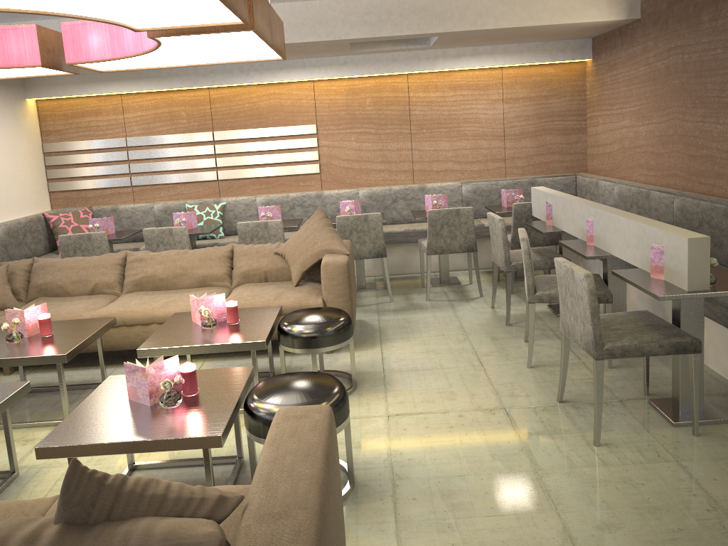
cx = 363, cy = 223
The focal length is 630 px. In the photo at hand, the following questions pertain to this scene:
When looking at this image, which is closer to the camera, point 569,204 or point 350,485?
point 350,485

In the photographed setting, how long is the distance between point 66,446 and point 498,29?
172 inches

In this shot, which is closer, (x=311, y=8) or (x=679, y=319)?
(x=679, y=319)

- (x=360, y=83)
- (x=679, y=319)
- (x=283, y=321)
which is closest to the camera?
(x=679, y=319)

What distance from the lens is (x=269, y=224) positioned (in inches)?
202

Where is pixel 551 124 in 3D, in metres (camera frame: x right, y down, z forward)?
(1.94, -1.03, 6.50)

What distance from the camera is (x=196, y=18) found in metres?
2.46

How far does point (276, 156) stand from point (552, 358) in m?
3.74

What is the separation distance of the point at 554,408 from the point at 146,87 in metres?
4.96

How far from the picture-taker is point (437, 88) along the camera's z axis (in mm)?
6443

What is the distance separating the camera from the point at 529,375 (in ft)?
11.6

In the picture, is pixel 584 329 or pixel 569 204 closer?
pixel 584 329

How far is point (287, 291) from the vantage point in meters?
4.19

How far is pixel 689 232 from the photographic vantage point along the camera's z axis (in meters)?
2.76

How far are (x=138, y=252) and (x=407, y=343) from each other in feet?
6.79

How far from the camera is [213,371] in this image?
280 centimetres

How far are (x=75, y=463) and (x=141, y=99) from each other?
571 cm

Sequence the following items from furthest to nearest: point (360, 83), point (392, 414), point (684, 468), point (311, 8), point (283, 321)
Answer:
point (360, 83)
point (311, 8)
point (283, 321)
point (392, 414)
point (684, 468)

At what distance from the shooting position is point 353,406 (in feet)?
10.8

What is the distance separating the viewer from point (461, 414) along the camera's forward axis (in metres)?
3.12

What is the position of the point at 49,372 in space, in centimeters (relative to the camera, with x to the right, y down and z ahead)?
(-207, 98, 413)

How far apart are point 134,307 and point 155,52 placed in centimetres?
170

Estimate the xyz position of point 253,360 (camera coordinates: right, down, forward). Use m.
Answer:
(-0.58, 0.71, 3.27)
